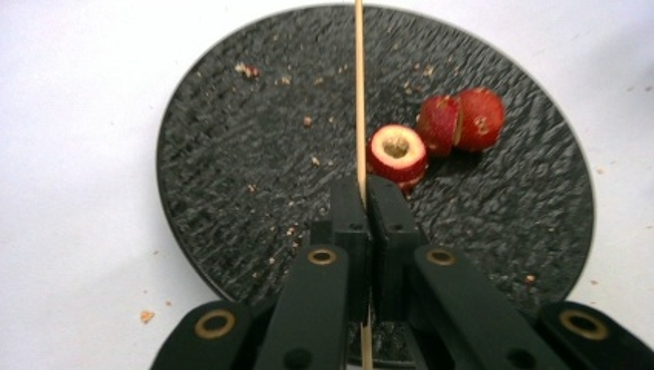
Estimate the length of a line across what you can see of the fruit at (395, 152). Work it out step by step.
True size ≈ 2.8 cm
Opposite edges: (372, 139), (425, 170)
Size in the image = sqrt((425 - 372)^2 + (170 - 139)^2) = 61 px
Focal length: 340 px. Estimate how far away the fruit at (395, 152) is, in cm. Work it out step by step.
Distance from the camera = focal length * true size / size in the image = 340 * 2.8 / 61 = 15.6 cm
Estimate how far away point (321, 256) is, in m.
0.072
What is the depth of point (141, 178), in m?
0.164
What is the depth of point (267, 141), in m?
0.167
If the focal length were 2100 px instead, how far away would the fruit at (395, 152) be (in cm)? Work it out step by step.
Distance from the camera = focal length * true size / size in the image = 2100 * 2.8 / 61 = 96.4 cm
